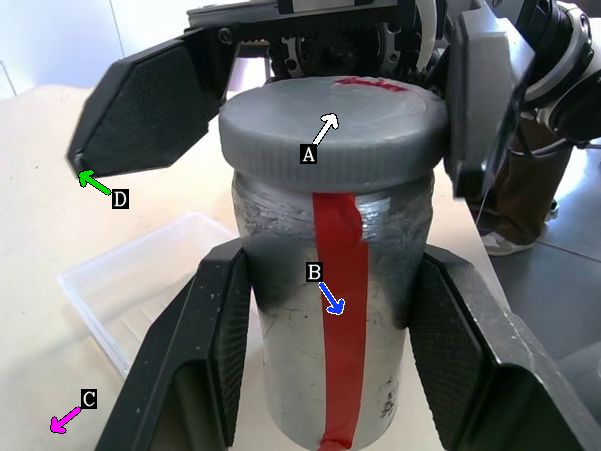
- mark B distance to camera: 7.8 cm.
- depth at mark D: 7.1 cm.
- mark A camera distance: 7.2 cm.
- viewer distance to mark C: 20.2 cm.
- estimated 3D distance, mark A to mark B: 4.0 cm.
